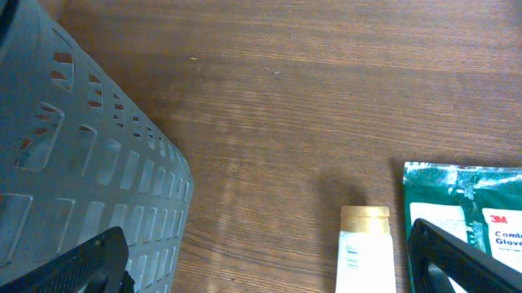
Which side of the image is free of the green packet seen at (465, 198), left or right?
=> Left
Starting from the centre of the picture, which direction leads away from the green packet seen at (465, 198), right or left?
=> Left
